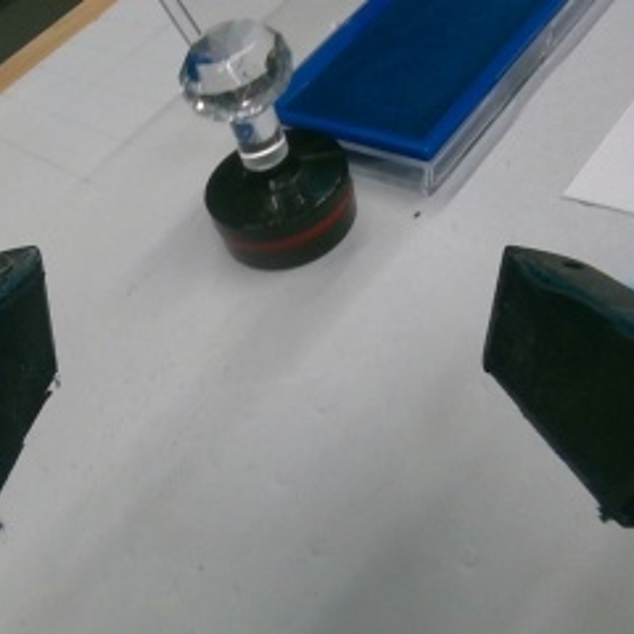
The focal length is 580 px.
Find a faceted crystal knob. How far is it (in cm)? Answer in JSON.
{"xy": [233, 75], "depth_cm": 16.3}
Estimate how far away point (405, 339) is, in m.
0.174
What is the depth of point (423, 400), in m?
0.161
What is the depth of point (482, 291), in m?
0.175
